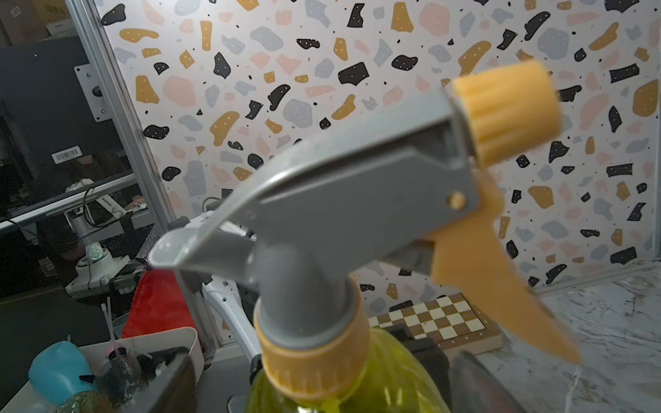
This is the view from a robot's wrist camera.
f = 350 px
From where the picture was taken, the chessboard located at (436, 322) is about 692 millimetres away.
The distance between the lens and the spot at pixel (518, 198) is 747 millimetres.
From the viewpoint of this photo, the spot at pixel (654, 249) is 783 millimetres away.
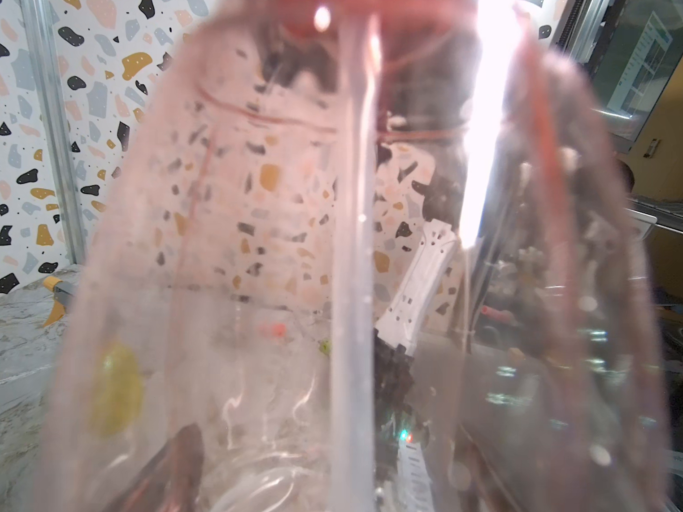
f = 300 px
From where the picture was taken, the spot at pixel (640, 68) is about 557 millimetres away.
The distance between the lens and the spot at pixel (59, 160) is 673 millimetres.
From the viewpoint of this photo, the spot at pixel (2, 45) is 550 millimetres away.
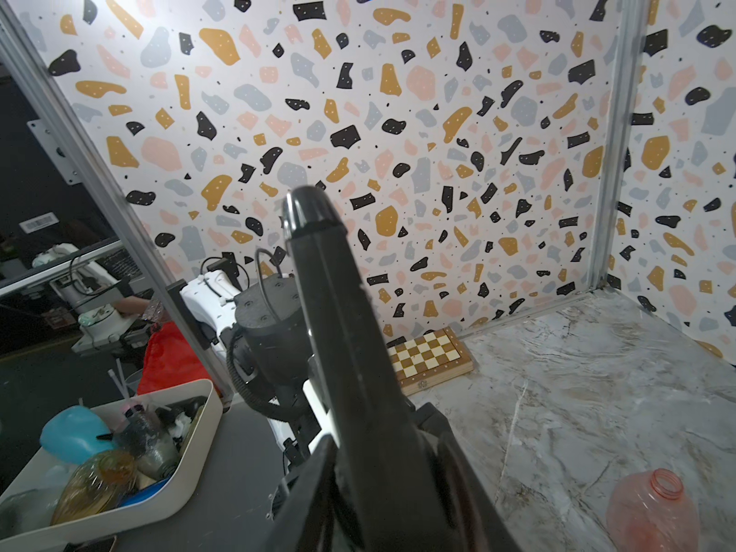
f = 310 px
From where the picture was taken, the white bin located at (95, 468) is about 565 millimetres away.
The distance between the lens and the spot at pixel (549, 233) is 761 millimetres.
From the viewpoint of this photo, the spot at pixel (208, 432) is 677 millimetres away.
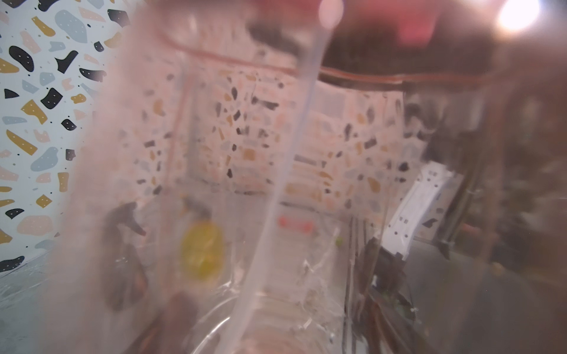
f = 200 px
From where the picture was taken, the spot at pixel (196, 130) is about 625 millimetres away.
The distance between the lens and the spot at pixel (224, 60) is 601 millimetres.
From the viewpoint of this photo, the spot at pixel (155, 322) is 71 millimetres away.
